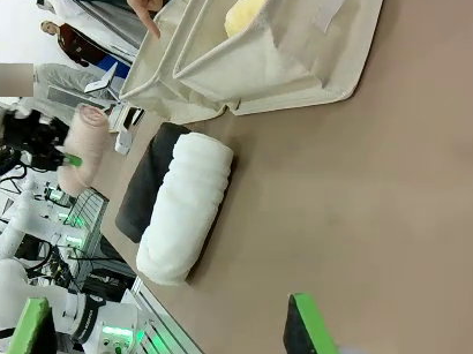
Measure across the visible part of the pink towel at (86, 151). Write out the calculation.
Actual size ≈ 7.8 cm
Edge pixels: (64, 145), (100, 156)
Size in the image = √((100 − 64)² + (156 − 145)²) = 38 px
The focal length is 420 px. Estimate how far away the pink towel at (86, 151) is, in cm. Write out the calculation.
Distance from the camera = focal length × actual size / size in the image = 420 × 7.8 / 38 = 86.2 cm
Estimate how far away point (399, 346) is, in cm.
25.5
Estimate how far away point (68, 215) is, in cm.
283.2
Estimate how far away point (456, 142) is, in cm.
26.9
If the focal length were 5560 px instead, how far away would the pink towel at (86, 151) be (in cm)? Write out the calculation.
Distance from the camera = focal length × actual size / size in the image = 5560 × 7.8 / 38 = 1141.3 cm
